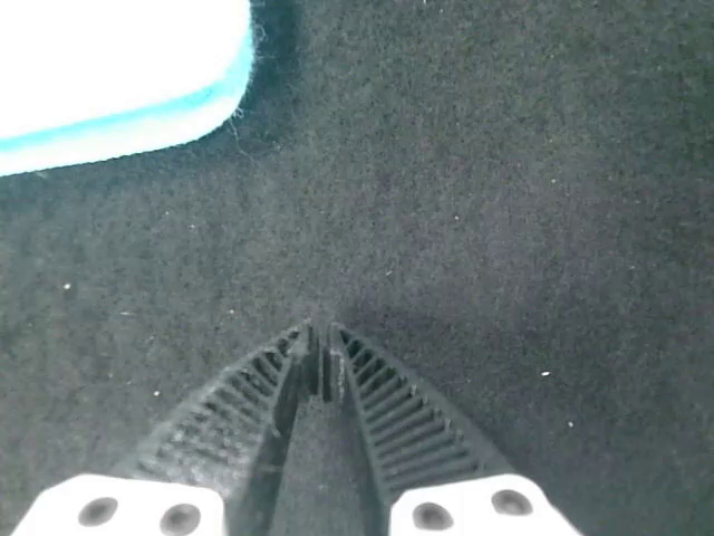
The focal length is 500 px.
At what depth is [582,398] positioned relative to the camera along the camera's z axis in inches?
5.63

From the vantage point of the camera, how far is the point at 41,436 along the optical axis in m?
0.153

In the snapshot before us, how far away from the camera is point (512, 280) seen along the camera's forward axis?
0.481 ft

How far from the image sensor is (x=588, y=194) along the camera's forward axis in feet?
0.483

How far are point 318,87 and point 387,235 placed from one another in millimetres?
50

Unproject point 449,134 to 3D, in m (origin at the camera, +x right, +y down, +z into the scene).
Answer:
(0.025, -0.040, 0.151)

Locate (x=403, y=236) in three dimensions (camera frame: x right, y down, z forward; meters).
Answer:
(0.011, -0.010, 0.150)

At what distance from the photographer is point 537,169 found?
0.149 meters

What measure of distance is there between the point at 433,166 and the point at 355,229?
0.030 metres

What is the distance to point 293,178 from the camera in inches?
6.04

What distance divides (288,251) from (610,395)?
102 mm

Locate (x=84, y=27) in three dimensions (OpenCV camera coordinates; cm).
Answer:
(-8.3, -7.2, 14.9)

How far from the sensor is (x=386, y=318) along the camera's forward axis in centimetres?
14.8

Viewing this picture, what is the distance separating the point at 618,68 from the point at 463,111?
4.7 cm

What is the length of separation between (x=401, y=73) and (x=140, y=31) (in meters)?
0.078

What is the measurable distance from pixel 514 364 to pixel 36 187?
156mm

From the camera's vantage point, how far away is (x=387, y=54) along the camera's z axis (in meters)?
0.154

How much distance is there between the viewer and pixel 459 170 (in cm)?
15.0
